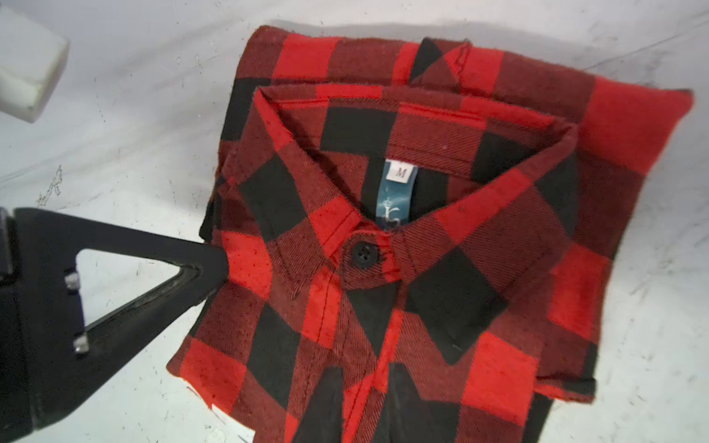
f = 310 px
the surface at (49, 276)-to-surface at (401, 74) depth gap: 4.7 centimeters
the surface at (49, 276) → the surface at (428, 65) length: 16.8 centimeters
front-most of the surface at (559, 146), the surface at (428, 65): The surface at (559, 146)
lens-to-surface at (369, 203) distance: 15.4 centimeters
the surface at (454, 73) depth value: 14.3 centimeters
